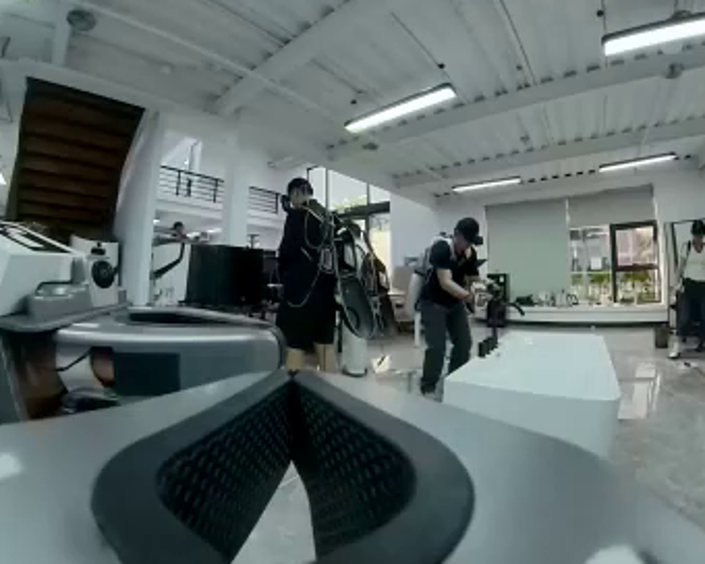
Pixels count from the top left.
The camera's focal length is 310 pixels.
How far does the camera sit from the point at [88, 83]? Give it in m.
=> The camera is 1.851m from the point at [88, 83].
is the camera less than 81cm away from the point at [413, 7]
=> No
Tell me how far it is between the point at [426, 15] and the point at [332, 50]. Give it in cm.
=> The distance is about 82.4cm.
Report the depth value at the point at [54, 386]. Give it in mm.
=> I'd estimate 107mm.
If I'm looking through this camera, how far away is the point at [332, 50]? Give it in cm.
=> Its depth is about 220.0cm.
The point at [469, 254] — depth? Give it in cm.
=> About 251.3cm.
